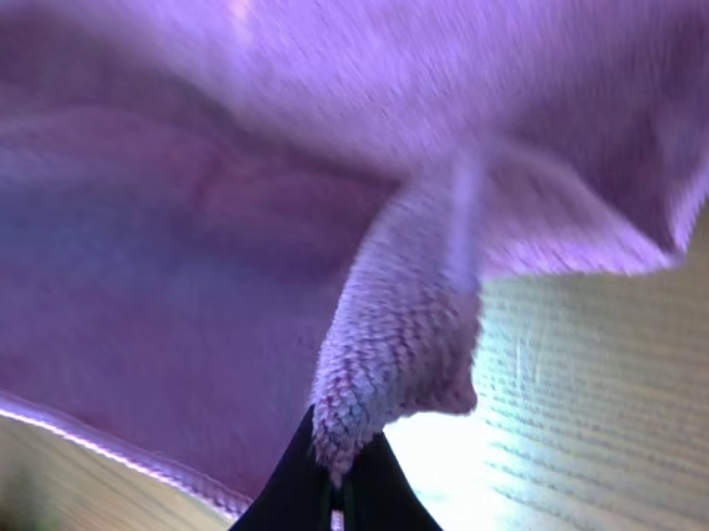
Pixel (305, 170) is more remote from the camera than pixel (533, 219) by three centimetres.
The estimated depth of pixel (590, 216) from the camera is fourteen centimetres.
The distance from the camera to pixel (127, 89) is twenty centimetres.
